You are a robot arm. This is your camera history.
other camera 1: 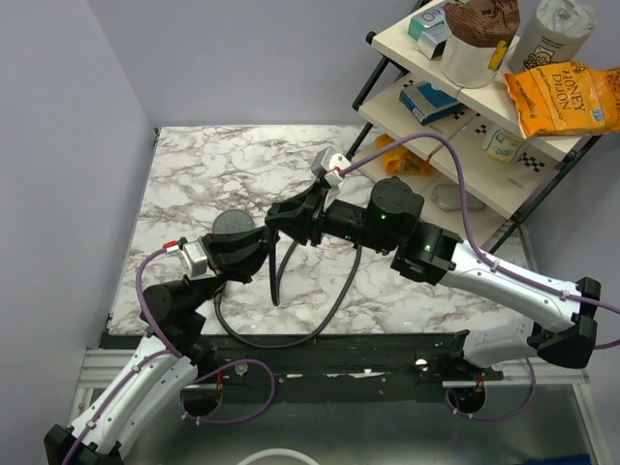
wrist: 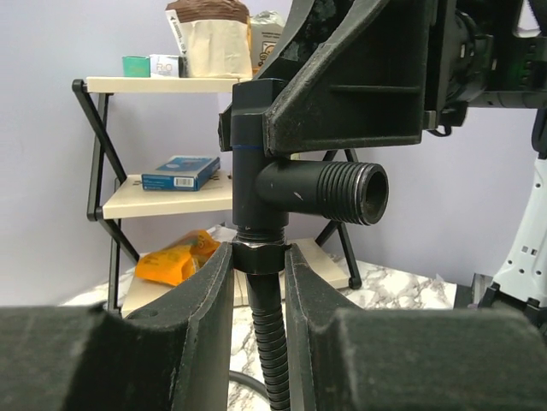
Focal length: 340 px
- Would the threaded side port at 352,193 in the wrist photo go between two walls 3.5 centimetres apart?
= Yes
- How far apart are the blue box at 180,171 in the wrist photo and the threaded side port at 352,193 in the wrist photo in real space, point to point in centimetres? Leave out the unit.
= 63.0
